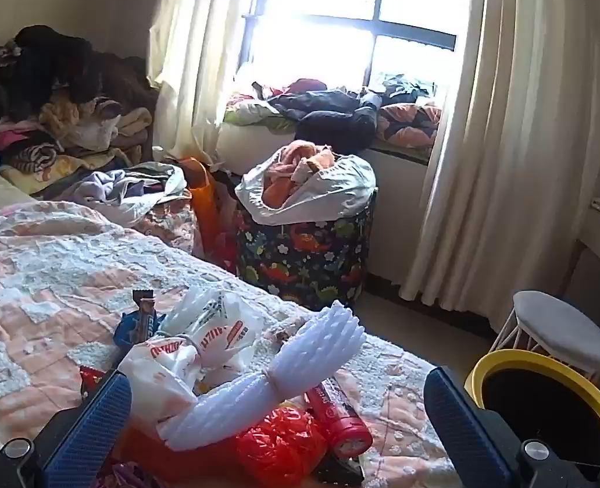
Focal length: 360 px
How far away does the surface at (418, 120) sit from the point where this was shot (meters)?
1.41
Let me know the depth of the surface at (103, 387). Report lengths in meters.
0.09
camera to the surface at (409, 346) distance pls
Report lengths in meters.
1.29
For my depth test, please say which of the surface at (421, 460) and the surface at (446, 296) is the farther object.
surface at (446, 296)
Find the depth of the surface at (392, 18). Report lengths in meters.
1.90
